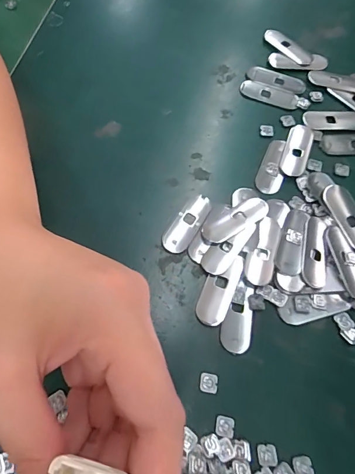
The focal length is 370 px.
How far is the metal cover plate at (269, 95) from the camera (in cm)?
31.1
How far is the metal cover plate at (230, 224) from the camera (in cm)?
26.3
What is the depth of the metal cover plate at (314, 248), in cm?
25.0
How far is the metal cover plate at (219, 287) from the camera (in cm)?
24.2
